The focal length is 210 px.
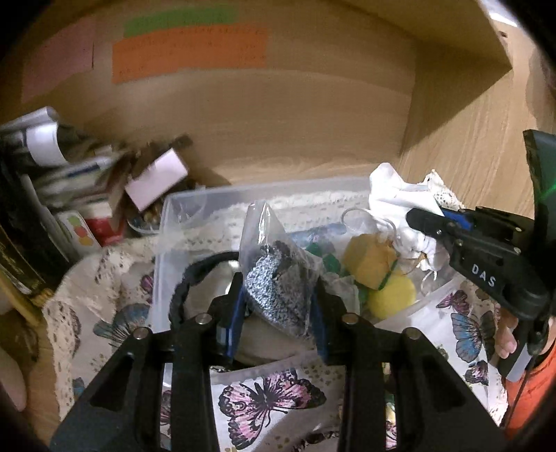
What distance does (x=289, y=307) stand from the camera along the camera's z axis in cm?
9.7

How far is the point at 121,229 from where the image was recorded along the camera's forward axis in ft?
0.62

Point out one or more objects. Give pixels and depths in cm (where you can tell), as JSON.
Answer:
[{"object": "black-and-white speckled fabric", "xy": [278, 268], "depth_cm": 9.9}, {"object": "black strap", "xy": [195, 275], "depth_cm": 11.7}, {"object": "clear plastic bin", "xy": [181, 209]}]

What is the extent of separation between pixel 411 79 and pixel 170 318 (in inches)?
20.36

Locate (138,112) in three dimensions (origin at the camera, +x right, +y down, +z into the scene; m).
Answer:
(-0.178, -0.143, 0.201)

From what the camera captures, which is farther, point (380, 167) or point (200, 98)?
point (200, 98)

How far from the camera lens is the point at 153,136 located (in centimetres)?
23.1

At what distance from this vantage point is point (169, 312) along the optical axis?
10.5cm

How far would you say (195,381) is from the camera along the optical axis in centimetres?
4.5

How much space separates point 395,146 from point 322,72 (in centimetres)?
24.0

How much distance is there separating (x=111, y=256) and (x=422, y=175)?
20.33 inches

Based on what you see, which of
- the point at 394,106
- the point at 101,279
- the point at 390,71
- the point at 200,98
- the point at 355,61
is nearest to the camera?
the point at 101,279

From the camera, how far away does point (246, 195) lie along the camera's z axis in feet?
0.67

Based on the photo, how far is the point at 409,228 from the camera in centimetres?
15.9

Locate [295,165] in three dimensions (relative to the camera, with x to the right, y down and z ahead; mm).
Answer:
(28, -98, 343)

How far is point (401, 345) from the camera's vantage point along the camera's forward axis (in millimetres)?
60

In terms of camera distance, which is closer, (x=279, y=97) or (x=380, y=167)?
(x=380, y=167)

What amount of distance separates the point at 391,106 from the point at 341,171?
175 millimetres
